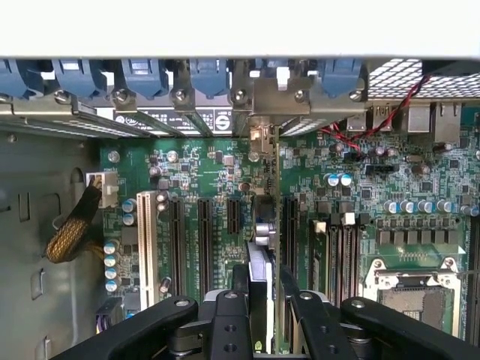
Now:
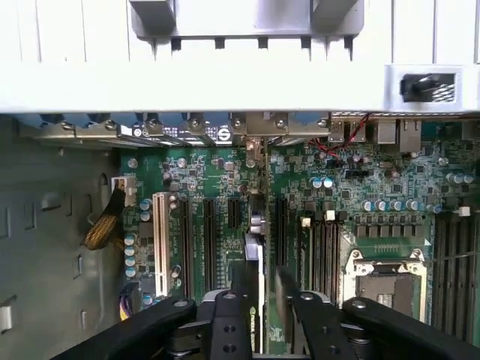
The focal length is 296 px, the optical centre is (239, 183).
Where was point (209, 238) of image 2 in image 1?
[205, 245]
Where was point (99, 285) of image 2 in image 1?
[71, 302]
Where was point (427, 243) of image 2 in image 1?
[461, 251]
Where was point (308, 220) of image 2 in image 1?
[323, 224]
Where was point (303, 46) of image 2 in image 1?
hidden
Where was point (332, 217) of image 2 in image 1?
[352, 221]
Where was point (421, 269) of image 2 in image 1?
[454, 282]
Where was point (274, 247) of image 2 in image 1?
[281, 256]
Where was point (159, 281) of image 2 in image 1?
[145, 297]
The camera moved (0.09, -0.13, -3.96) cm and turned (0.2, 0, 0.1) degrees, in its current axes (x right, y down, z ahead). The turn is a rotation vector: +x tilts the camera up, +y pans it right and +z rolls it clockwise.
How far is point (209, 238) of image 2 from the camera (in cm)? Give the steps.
Match in image 1: (205, 245)
Lens distortion: small
Without the rotation = (205, 245) rotated by (-0.2, 0, -0.1) degrees = (205, 246)
Disparity in y = 246 - 238 = 8 px, too small to triangulate
Depth: about 25.3 cm
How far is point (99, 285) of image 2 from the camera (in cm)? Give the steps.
Match in image 1: (71, 302)
Lens distortion: small
Without the rotation = (71, 302) rotated by (-0.2, 0, -0.1) degrees = (71, 303)
Disparity in x = 71 - 99 = -28 px
Pixels from centre = 71 - 239 = -168 px
Depth = (focal length * move right - pixels from centre * move ahead) / disparity = (296 * 0.09 - (-168) * (-3.96)) / (-28) = (26.64 - 665.28) / (-28) = -638.64 / (-28) = 22.8 cm
